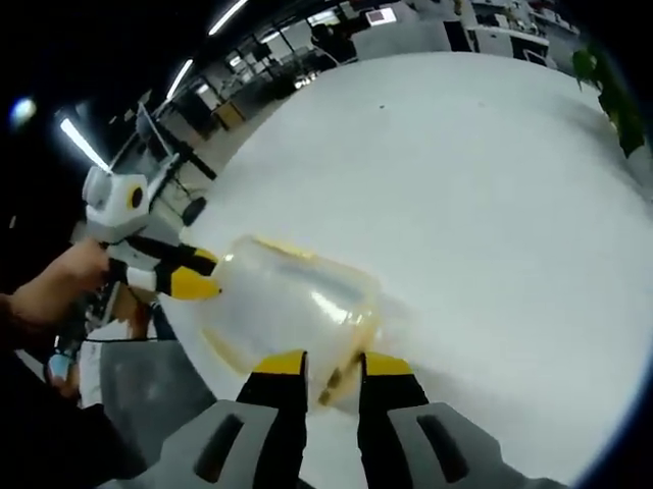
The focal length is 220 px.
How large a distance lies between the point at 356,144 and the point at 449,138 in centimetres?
15.7

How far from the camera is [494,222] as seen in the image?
0.575 ft

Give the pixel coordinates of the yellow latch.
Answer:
[332, 382]

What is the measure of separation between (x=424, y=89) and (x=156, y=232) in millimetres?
574

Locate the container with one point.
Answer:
(291, 301)

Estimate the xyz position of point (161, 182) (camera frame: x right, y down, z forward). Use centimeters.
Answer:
(-52.8, -21.4, 50.2)

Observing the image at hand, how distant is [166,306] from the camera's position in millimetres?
386

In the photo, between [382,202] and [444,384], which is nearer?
[444,384]

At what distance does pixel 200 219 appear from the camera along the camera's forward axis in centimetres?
49.0

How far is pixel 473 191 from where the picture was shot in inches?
7.94

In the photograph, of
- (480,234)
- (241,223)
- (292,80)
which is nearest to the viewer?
(480,234)

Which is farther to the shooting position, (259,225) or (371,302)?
(259,225)

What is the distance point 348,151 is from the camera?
33.7 cm

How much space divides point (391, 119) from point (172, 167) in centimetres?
62.9

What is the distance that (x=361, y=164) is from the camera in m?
0.304

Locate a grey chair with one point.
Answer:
(133,377)

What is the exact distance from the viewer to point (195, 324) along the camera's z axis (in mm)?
304

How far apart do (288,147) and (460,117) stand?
367mm

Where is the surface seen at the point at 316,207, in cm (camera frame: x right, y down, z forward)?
(-1.8, -6.1, 30.0)

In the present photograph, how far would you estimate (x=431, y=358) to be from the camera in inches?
5.94
